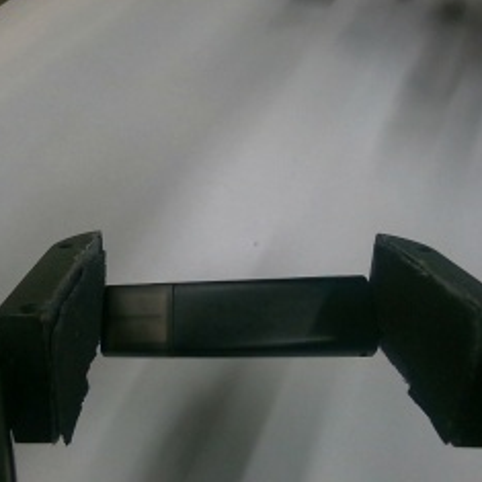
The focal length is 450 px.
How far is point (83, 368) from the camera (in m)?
0.08
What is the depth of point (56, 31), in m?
0.21
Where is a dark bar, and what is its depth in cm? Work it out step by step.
Position in the image: (236, 316)
Edges: (103, 315), (374, 315)
Size in the image = 374 - 103 = 271 px
Physical size ~ 5.5 cm
Distance from the camera = focal length * physical size / size in the image = 450 * 5.5 / 271 = 9.1 cm
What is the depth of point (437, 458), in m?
0.13
